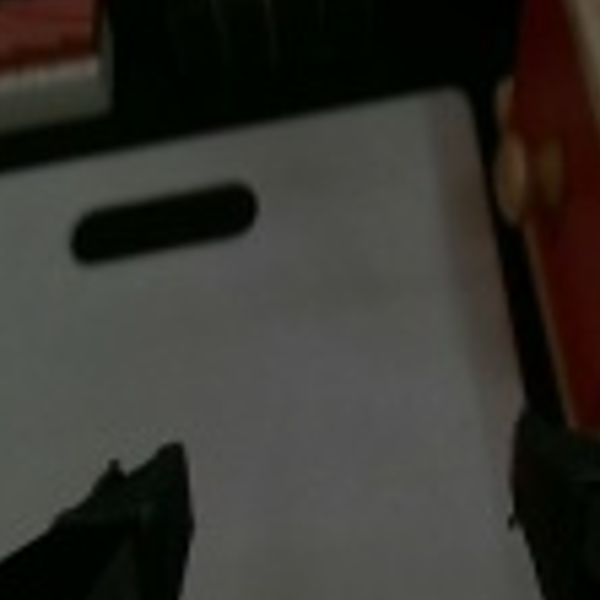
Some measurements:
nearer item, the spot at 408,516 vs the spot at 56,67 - The spot at 408,516.
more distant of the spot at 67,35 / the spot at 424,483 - The spot at 67,35.
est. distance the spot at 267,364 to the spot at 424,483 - 65 millimeters.
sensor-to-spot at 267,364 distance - 305 millimeters.
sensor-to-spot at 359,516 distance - 278 millimeters.
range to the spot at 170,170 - 347 millimeters.
